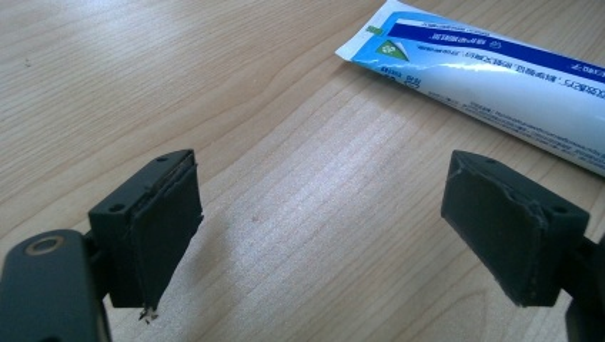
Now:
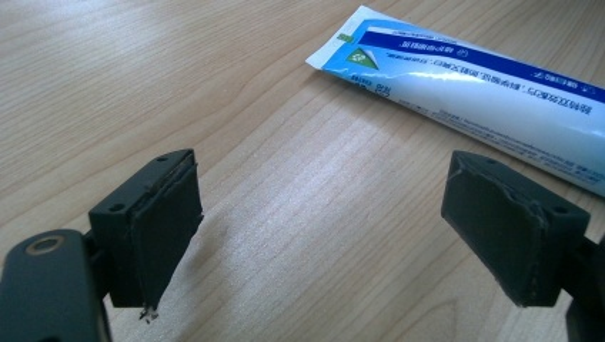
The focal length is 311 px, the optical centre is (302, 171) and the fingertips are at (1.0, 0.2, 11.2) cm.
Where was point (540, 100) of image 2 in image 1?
[577, 92]
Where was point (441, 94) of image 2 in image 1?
[472, 86]
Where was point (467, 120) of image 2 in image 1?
[498, 112]
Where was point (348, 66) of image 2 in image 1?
[378, 57]
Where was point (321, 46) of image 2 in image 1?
[350, 38]
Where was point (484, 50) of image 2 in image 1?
[517, 42]
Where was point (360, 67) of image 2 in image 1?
[390, 59]
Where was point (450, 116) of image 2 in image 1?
[481, 108]
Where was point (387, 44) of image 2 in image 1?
[417, 36]
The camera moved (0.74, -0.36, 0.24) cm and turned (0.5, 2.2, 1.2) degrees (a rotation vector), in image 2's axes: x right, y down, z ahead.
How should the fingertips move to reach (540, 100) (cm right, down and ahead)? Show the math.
Match in image 1: (577, 92)
Lens distortion: small
Without the rotation = (577, 92) rotated by (-0.5, -2.2, -1.2) degrees = (554, 92)
Shift in x = 554 − 540 = 14 px
Pixels from centre = 554 − 302 = 252 px
Depth = (focal length × move right − pixels from centre × move ahead) ÷ shift = (311 × 0.74 − 252 × 0.24) ÷ 14 = (230.14 − 60.48) ÷ 14 = 169.66 ÷ 14 = 12.1 cm
Right of the camera = (x − centre x) × depth ÷ focal length = (540 − 302) × 12.1 ÷ 311 = 9.3 cm
Down from the camera = (y − centre y) × depth ÷ focal length = (100 − 171) × 12.1 ÷ 311 = -2.8 cm
Offset = (right, down, depth) − fingertips = (9.3, -2.8, 12.1) − (1.0, 0.2, 11.2) = (8.3, -3.0, 0.9) cm
Between the fingers? no
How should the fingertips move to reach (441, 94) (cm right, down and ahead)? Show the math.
Match in image 1: (472, 86)
Lens distortion: small
Without the rotation = (472, 86) rotated by (-0.5, -2.2, -1.2) degrees = (455, 87)
Shift in x = 455 − 441 = 14 px
Pixels from centre = 455 − 302 = 153 px
Depth = (focal length × move right − pixels from centre × move ahead) ÷ shift = (311 × 0.74 − 153 × 0.24) ÷ 14 = (230.14 − 36.72) ÷ 14 = 193.42 ÷ 14 = 13.8 cm
Right of the camera = (x − centre x) × depth ÷ focal length = (441 − 302) × 13.8 ÷ 311 = 6.2 cm
Down from the camera = (y − centre y) × depth ÷ focal length = (94 − 171) × 13.8 ÷ 311 = -3.4 cm
Offset = (right, down, depth) − fingertips = (6.2, -3.4, 13.8) − (1.0, 0.2, 11.2) = (5.2, -3.6, 2.6) cm
Between the fingers? no
